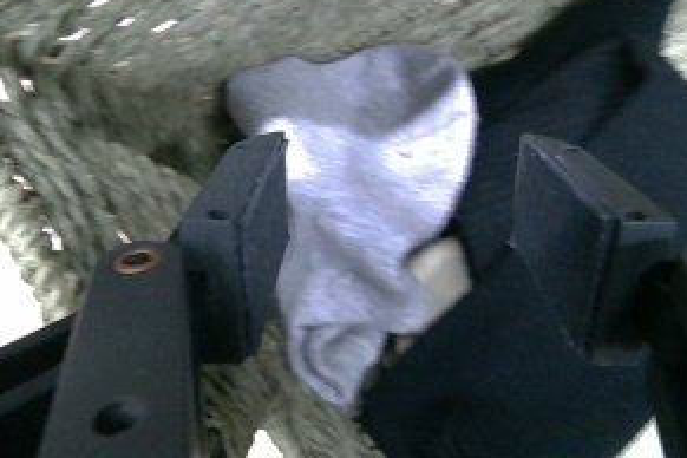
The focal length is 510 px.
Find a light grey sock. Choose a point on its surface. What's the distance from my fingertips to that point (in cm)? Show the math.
Where the fingertips would meet: at (414, 184), depth ≈ 11.2 cm
Light grey sock: at (374, 112), depth ≈ 16.1 cm
Ahead = object depth - fingertip depth = 16.1 - 11.2 = 4.9 cm
Right of the fingertips ≈ -0.8 cm
Down from the fingertips ≈ -2.2 cm
Total distance = √(ahead² + right² + down²) = √(4.9² + (-0.8)² + (-2.2)²) = 5.4 cm
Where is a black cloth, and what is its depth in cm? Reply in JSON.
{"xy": [492, 393], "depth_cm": 15.4}
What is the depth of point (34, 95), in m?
0.09
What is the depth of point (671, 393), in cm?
6.9
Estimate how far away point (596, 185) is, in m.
0.08
